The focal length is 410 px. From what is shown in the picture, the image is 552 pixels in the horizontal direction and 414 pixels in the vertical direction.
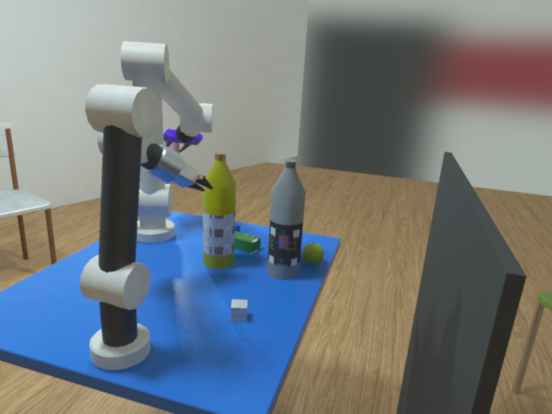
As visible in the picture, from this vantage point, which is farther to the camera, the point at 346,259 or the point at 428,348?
the point at 346,259

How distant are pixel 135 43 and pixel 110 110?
0.566m

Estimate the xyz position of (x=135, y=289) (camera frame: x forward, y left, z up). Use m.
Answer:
(0.721, 0.244, -0.143)

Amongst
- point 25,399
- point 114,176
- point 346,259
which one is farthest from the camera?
point 346,259

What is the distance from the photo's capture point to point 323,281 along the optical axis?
1.110 meters

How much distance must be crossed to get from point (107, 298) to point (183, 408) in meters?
0.221

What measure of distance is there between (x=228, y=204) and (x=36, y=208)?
1612mm

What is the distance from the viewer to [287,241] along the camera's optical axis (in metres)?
1.061

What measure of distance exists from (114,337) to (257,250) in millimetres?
577

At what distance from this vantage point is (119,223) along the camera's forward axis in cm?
69.2

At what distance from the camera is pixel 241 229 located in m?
1.425

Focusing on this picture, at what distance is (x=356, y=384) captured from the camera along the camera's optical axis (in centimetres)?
172.2

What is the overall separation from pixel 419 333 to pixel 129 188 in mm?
903

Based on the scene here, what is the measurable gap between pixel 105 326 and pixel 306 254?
589mm

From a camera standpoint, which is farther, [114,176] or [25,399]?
[25,399]

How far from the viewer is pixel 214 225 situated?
3.591 ft

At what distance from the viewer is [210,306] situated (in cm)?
95.3

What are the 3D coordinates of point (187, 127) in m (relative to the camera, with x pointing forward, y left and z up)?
(1.493, 0.319, 0.287)

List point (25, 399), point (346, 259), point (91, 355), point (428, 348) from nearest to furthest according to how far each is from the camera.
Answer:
point (91, 355) < point (428, 348) < point (25, 399) < point (346, 259)

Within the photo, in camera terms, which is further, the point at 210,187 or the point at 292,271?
the point at 292,271

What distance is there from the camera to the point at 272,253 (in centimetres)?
108.6

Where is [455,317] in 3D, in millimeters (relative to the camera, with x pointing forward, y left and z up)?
(710, -307, -190)

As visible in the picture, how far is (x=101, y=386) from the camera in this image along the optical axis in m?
0.723
